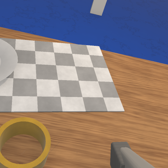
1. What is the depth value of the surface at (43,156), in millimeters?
Roughly 312 millimeters.
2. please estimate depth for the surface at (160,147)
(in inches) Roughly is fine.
Approximately 18 inches.
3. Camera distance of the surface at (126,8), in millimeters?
Around 2599 millimeters.
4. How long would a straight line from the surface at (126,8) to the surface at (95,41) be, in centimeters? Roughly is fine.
Roughly 102 centimeters.
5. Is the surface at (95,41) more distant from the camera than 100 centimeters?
Yes.
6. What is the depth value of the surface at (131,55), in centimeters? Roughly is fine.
188 centimeters, roughly.
